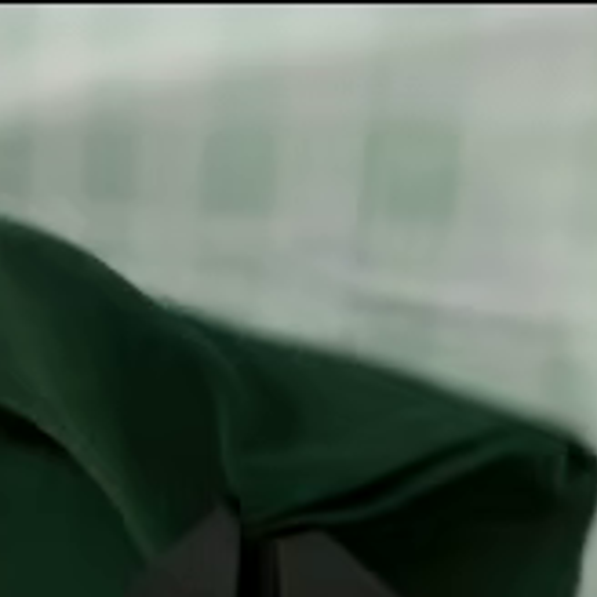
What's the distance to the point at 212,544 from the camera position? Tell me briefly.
Maybe 6 inches.
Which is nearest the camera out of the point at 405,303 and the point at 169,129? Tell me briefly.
The point at 405,303 is in front.
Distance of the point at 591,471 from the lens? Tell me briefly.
It's 11 inches away.
